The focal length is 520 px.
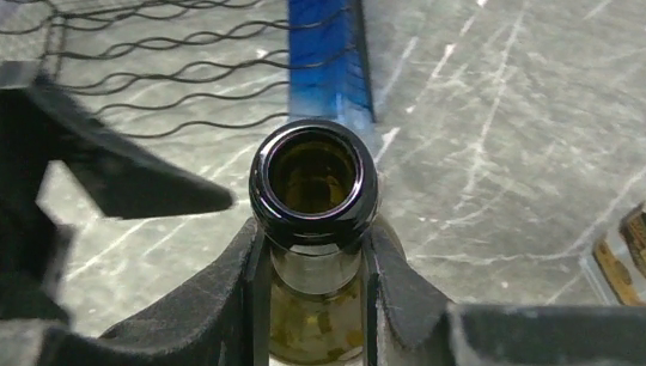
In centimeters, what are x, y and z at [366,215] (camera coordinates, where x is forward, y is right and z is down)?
(11.7, 1.0, 0.7)

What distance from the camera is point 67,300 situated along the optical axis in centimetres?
51.4

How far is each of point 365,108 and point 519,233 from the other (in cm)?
18.5

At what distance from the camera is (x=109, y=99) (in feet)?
1.940

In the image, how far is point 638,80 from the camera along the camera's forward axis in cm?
50.3

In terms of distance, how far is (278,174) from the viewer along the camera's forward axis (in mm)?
122

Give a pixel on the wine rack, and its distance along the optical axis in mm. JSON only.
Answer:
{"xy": [128, 17], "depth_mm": 633}

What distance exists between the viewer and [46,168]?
25.0 cm

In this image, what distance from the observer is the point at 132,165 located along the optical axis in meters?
0.263

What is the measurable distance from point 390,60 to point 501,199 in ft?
0.624

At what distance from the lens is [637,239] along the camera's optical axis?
0.336m

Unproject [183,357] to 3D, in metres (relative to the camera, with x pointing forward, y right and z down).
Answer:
(0.062, -0.016, 0.020)

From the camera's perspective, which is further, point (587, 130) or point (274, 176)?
point (587, 130)

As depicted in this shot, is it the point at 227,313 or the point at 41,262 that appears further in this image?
the point at 41,262

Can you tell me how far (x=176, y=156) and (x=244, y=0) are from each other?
8.16 inches

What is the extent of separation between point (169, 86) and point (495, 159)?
1.186ft

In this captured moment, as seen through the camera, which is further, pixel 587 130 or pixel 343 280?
pixel 587 130

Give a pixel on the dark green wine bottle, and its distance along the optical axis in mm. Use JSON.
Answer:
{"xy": [312, 172], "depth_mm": 126}

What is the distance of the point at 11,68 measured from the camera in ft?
0.757
